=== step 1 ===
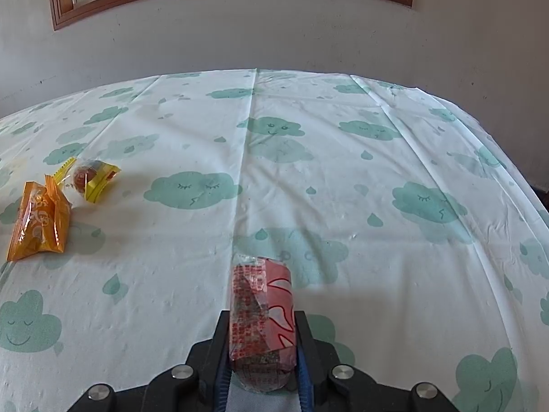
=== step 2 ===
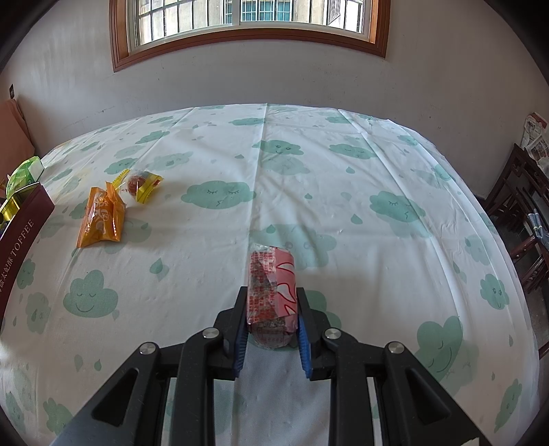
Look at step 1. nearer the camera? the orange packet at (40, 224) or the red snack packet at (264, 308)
The red snack packet.

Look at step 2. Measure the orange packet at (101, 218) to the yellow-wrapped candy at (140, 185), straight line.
2.3in.

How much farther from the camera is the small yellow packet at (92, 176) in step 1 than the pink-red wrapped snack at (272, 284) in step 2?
3.3in.

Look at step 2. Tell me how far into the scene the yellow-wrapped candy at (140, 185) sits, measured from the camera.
7.2in.

